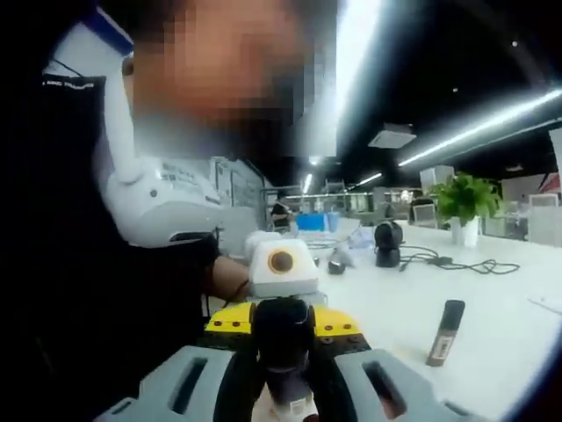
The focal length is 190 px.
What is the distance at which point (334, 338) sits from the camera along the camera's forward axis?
2.58 inches

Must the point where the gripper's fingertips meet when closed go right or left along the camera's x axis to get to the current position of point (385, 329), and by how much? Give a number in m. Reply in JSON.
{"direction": "right", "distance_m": 0.134}

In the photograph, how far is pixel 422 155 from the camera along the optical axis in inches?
142.99

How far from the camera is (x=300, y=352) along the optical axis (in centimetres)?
7.8

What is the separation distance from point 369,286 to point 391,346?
226 mm

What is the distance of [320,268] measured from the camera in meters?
0.57

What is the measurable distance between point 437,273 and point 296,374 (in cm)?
48.8

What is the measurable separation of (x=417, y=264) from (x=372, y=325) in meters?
0.36

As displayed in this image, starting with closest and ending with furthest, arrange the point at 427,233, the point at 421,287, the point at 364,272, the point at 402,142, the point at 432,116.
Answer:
the point at 421,287 → the point at 364,272 → the point at 427,233 → the point at 432,116 → the point at 402,142

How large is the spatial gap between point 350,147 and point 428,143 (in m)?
2.11

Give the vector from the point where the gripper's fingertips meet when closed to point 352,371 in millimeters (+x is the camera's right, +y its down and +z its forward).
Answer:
(9, -6, -86)

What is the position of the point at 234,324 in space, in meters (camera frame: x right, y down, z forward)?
(-0.026, 0.052, 0.075)

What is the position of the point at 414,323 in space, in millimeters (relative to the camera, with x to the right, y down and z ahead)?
(195, 168, 207)

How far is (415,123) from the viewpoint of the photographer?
2.80 metres

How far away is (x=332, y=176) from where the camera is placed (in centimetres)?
551.1

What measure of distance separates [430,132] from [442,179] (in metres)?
1.23

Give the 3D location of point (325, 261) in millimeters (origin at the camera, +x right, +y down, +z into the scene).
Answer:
(129, 162, 650)

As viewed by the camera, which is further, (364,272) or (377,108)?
(377,108)

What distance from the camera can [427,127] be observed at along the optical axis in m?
2.78

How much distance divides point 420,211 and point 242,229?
128.99 inches

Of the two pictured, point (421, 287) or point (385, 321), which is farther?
point (421, 287)

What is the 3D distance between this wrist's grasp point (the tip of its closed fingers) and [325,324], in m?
0.05

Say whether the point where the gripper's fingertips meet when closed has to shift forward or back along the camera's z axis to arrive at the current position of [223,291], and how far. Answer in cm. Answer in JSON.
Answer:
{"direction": "forward", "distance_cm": 22.4}

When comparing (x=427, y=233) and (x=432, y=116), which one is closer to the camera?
(x=427, y=233)

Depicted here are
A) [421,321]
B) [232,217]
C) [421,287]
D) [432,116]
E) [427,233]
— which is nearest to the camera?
[421,321]

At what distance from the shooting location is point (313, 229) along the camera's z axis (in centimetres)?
148.3

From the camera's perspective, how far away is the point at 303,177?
557.5 cm
